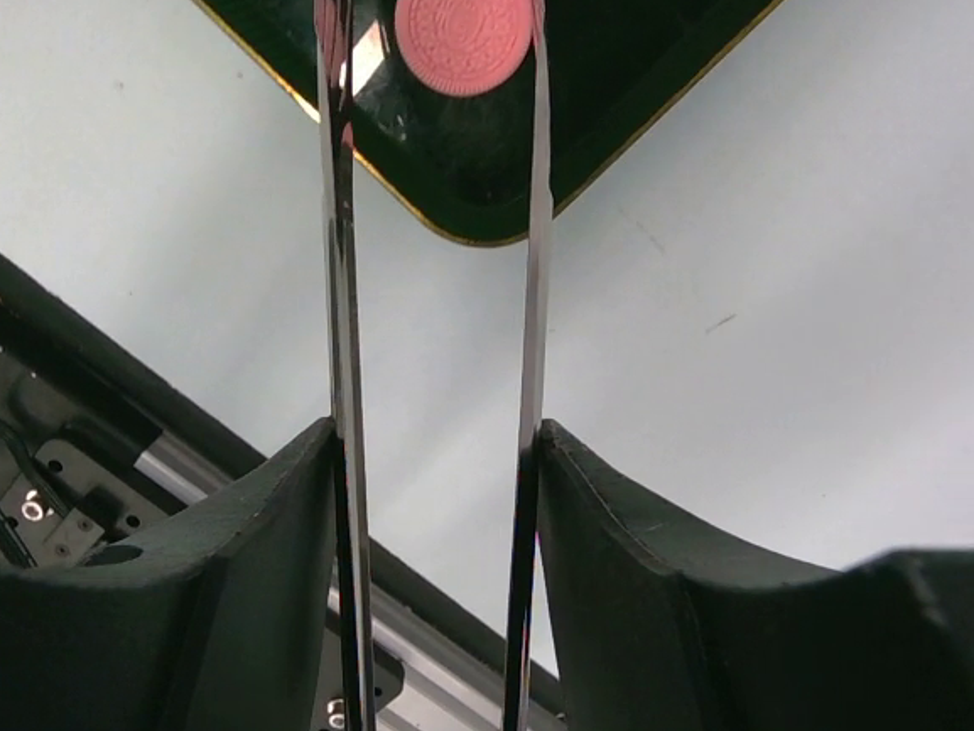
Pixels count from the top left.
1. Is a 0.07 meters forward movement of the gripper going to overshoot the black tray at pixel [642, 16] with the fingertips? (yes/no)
No.
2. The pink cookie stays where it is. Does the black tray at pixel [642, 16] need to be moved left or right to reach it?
left
